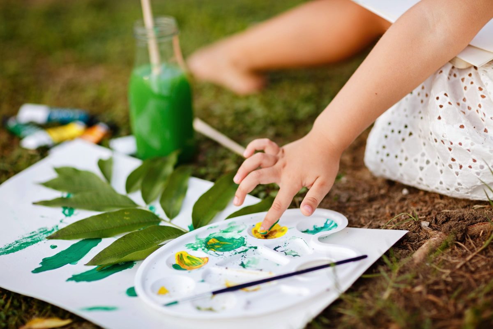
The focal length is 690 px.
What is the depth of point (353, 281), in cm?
59.3
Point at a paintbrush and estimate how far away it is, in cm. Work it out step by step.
Pixel: (265, 279)
Edge pixels: (164, 304), (367, 256)
Size in the image = sqrt((367 - 164)^2 + (304 - 256)^2) = 209 px
Actual size: about 17.9 cm
Depth = focal length * actual size / size in the image = 690 * 17.9 / 209 = 59.1 cm
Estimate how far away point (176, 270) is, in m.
0.610
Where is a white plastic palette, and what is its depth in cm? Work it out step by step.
Pixel: (245, 266)
Edge pixels: (135, 286), (360, 252)
Size in the image = sqrt((360 - 135)^2 + (286 - 252)^2) = 228 px
Actual size: about 20.2 cm
Depth = focal length * actual size / size in the image = 690 * 20.2 / 228 = 61.1 cm
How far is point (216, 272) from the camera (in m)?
0.610
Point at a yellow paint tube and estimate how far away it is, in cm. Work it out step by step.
Pixel: (54, 135)
Edge pixels: (20, 145), (85, 126)
Size in the image = sqrt((85 - 20)^2 + (145 - 126)^2) = 68 px
Actual size: about 8.4 cm
Depth = focal length * actual size / size in the image = 690 * 8.4 / 68 = 85.2 cm
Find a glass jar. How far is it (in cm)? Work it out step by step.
Pixel: (160, 93)
Edge pixels: (155, 19), (165, 155)
Size in the image = sqrt((165 - 155)^2 + (155 - 19)^2) = 136 px
Actual size: about 15.1 cm
Depth = focal length * actual size / size in the image = 690 * 15.1 / 136 = 76.6 cm
